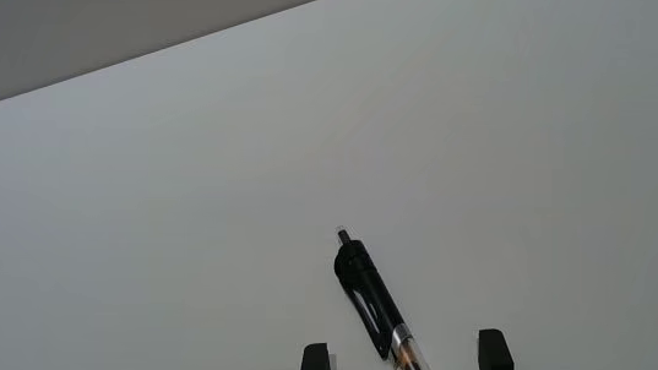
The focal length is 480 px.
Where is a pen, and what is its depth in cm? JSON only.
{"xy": [354, 270], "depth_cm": 18.6}
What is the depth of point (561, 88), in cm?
22.9
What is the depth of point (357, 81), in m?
0.252
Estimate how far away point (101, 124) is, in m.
0.261
